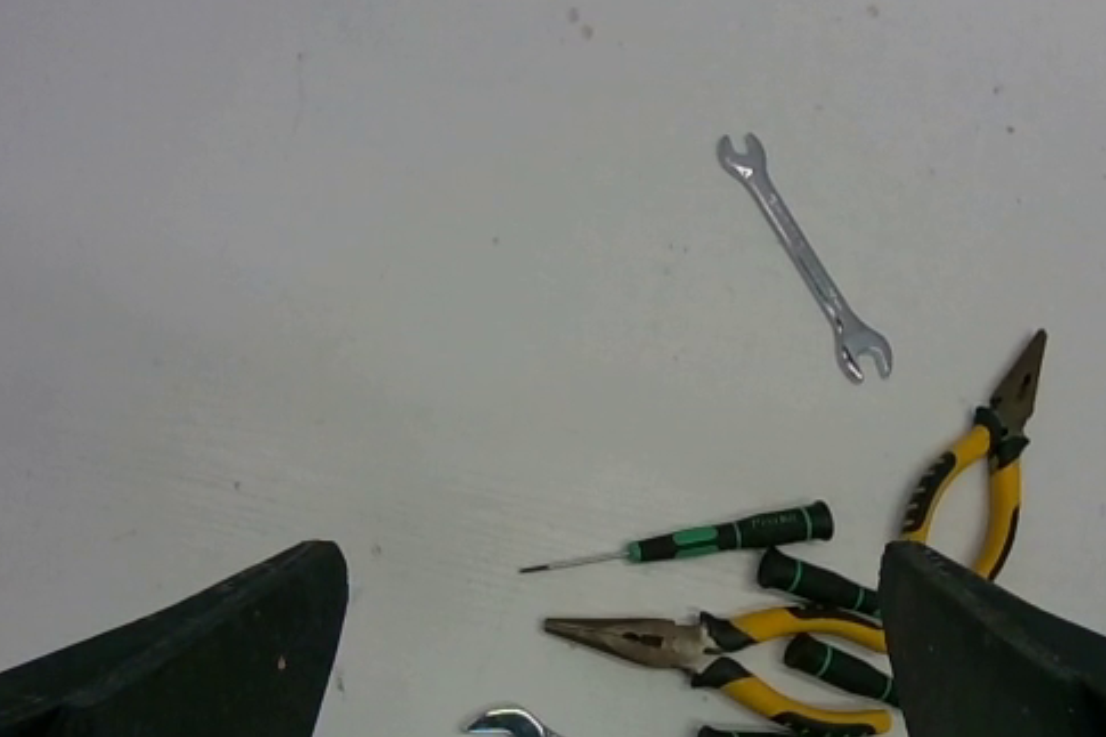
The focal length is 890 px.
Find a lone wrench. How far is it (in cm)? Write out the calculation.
Position in the image: (803, 256)
Endpoints: (742, 148), (865, 357)
Apparent size = √((865 - 742)² + (357 - 148)²) = 243 px
Physical size ≈ 12.6 cm
Depth = focal length · physical size / apparent size = 890 · 12.6 / 243 = 46.1 cm
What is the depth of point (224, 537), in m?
0.35
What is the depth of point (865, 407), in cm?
45.2
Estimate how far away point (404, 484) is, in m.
0.38
